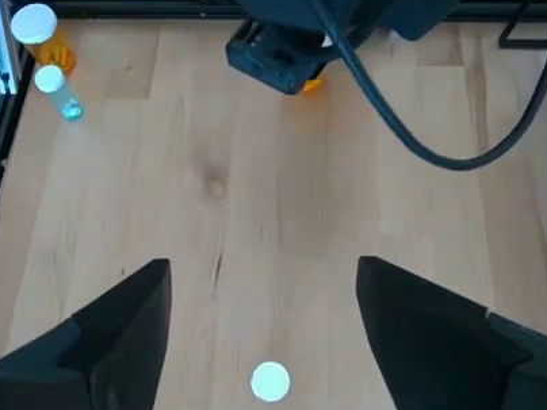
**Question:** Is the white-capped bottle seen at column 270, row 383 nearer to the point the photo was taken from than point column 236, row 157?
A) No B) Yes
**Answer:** B

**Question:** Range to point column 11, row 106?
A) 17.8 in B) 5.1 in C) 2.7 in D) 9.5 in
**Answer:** A

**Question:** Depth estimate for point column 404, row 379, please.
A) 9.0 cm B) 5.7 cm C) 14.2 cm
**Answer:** A

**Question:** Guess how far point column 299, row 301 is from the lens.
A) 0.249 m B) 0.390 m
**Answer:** B

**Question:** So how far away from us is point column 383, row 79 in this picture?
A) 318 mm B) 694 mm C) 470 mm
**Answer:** C

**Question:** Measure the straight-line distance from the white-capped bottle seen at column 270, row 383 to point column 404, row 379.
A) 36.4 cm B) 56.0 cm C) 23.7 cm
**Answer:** C

